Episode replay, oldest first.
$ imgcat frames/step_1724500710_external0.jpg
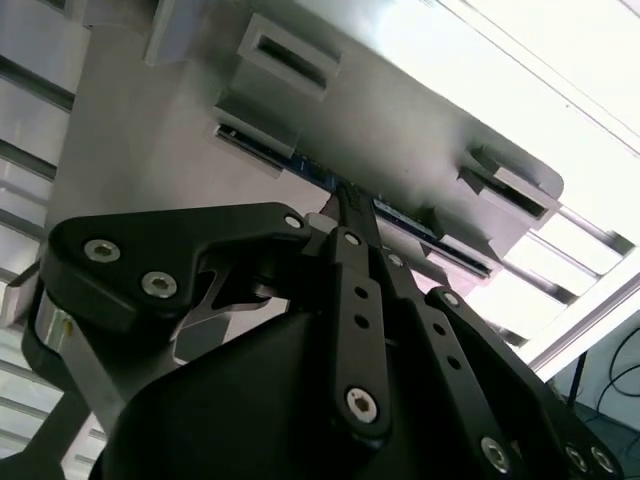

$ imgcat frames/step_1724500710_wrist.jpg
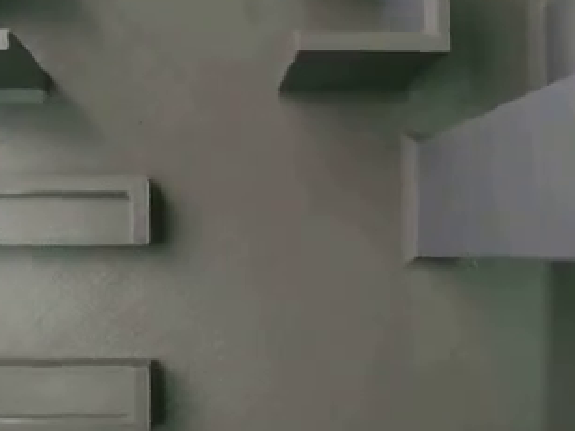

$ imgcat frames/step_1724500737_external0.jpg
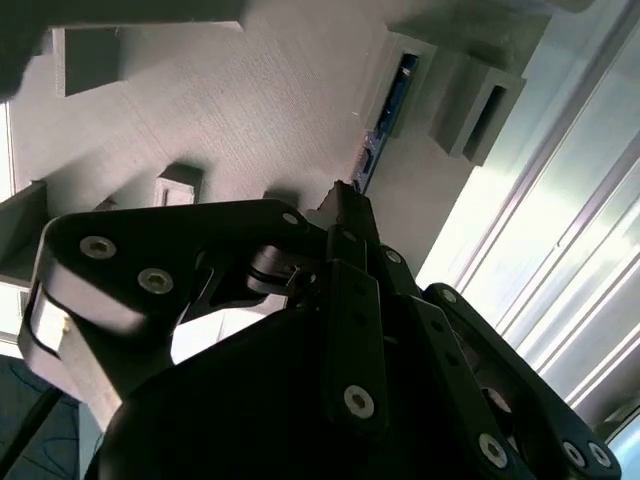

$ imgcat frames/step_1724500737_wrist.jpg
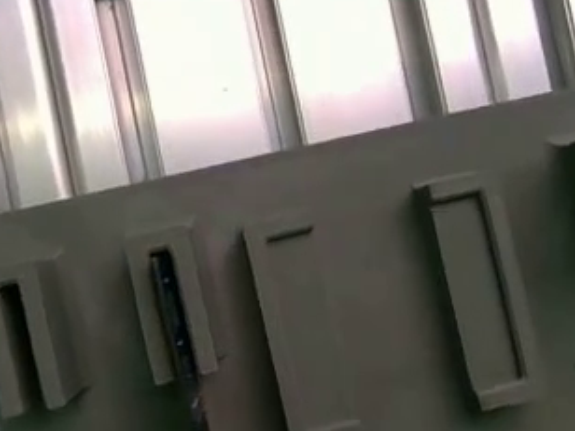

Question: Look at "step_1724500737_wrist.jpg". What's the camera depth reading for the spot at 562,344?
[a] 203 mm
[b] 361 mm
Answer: [a]

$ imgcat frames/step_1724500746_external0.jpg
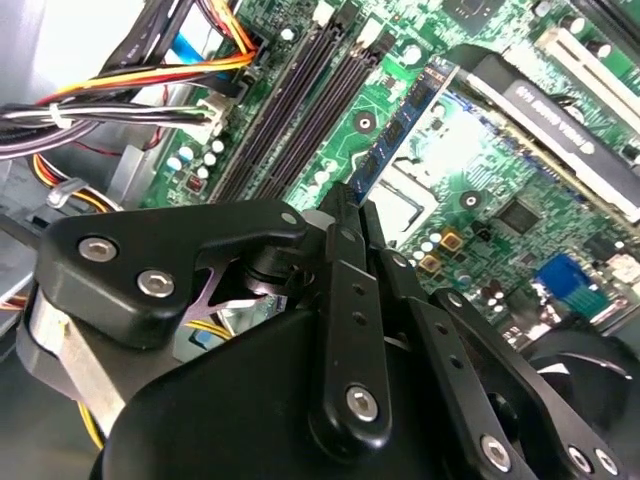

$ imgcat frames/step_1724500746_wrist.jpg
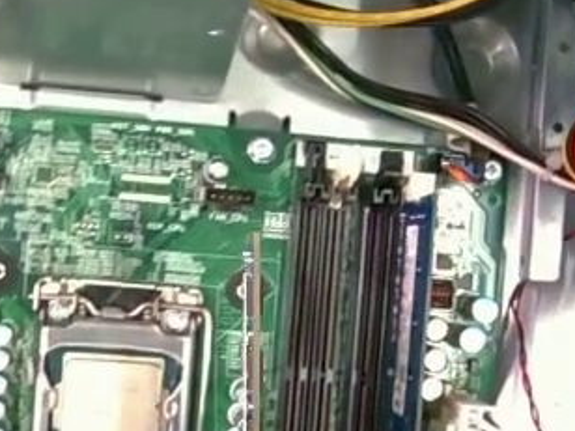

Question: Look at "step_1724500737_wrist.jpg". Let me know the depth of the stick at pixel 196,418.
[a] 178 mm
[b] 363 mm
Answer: [a]

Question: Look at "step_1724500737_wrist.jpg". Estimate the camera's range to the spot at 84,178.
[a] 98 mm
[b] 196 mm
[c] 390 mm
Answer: [b]

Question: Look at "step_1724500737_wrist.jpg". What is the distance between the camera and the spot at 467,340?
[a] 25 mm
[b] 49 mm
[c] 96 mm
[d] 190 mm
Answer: [d]

